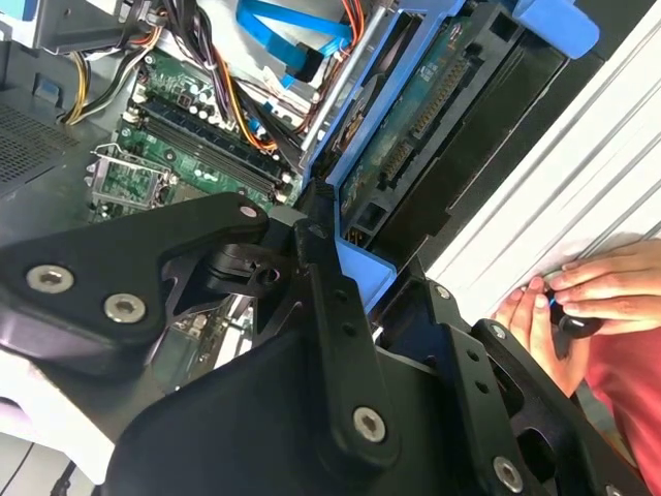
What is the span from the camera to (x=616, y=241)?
0.438 m

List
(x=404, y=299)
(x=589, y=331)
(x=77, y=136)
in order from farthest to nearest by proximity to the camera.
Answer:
1. (x=589, y=331)
2. (x=77, y=136)
3. (x=404, y=299)

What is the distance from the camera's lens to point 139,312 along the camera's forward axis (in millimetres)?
69

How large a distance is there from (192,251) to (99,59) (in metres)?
0.353

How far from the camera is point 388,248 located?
5.11 inches

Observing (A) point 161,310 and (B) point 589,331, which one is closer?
(A) point 161,310

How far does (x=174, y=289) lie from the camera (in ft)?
0.315

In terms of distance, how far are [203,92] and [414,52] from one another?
0.272 m

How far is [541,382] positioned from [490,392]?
2.9cm

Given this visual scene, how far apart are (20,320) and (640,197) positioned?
0.510m

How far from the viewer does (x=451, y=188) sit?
11.8 centimetres

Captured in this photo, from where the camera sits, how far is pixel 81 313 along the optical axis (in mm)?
63

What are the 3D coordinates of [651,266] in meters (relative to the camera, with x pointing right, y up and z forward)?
(0.321, -0.021, 0.403)

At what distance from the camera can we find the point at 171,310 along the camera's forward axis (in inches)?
3.83

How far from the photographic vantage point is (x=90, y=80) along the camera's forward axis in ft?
1.115

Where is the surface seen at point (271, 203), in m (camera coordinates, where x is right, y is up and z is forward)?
(-0.058, 0.042, 0.412)

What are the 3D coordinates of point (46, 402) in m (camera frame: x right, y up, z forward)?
(-0.044, -0.025, 0.064)

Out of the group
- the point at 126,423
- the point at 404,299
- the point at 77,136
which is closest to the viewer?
the point at 126,423

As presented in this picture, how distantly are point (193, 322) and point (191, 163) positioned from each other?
0.182 meters

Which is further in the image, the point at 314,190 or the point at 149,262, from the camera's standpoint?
the point at 314,190

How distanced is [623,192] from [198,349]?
47.0 cm

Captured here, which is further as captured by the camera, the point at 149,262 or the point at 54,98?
the point at 54,98

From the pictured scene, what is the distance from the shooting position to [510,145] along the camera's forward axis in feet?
0.707
